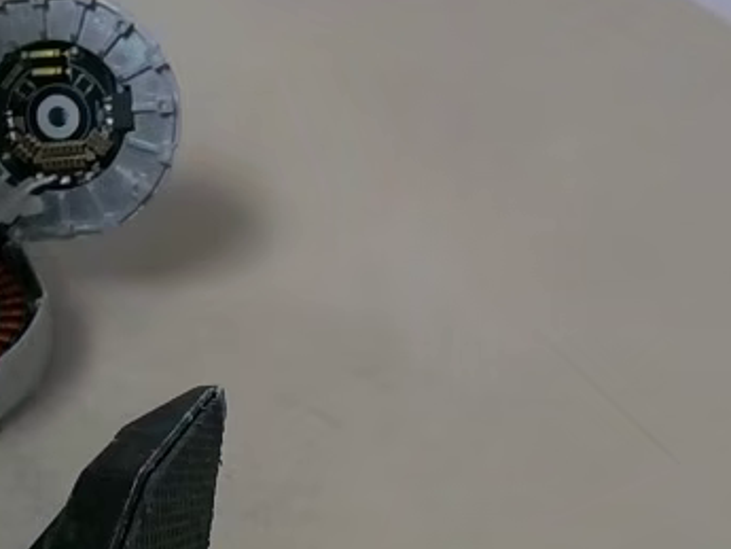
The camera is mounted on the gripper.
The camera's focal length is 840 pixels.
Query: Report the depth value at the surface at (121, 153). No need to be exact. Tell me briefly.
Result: The estimated depth of the surface at (121, 153) from the camera is 23cm.
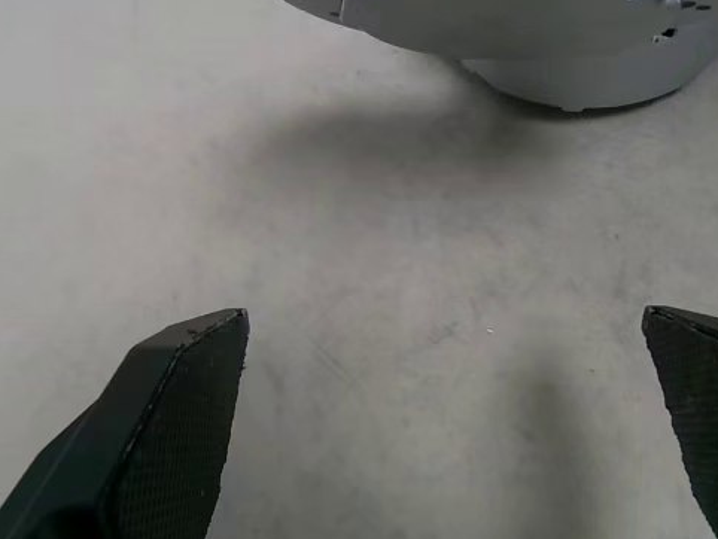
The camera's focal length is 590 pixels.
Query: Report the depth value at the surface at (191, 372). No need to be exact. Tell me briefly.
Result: The estimated depth of the surface at (191, 372) from the camera is 7cm.
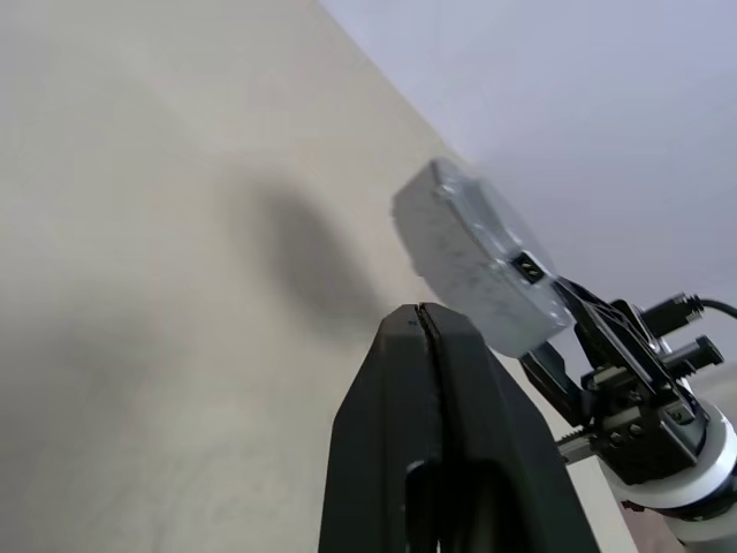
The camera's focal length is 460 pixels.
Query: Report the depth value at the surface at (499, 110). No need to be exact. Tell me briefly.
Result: The estimated depth of the surface at (499, 110) from the camera is 69cm.
